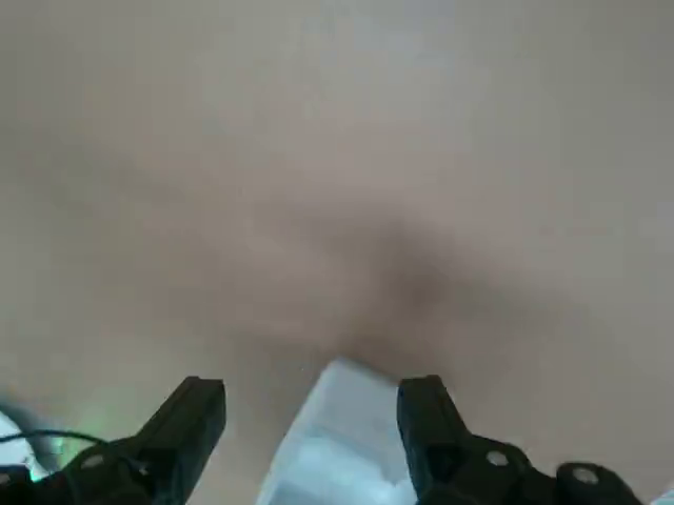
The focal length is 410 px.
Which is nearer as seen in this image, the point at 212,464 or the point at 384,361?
the point at 384,361

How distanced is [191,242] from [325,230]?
133 millimetres

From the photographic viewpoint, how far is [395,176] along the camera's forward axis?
348 mm

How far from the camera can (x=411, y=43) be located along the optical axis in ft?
1.05

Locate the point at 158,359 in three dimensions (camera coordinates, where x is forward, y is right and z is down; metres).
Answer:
(0.436, -0.196, 0.110)

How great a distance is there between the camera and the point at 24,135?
1.275 feet

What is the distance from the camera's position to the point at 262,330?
1.338ft

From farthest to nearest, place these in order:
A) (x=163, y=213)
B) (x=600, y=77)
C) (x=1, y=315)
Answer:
1. (x=1, y=315)
2. (x=163, y=213)
3. (x=600, y=77)

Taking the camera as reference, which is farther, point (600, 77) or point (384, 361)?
point (384, 361)

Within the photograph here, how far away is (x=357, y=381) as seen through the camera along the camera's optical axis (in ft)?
1.27

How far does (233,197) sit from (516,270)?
0.858ft

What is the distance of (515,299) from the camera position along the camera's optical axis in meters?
0.36

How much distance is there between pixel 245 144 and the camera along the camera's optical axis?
0.36 meters

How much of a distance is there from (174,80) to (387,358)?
12.57 inches

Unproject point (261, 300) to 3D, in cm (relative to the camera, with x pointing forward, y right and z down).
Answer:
(39.9, -7.7, 4.3)

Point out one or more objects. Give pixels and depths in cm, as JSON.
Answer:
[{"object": "light grey bin", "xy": [337, 441], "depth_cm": 29.9}]

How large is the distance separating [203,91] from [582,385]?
1.419 ft

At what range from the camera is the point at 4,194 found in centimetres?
40.9
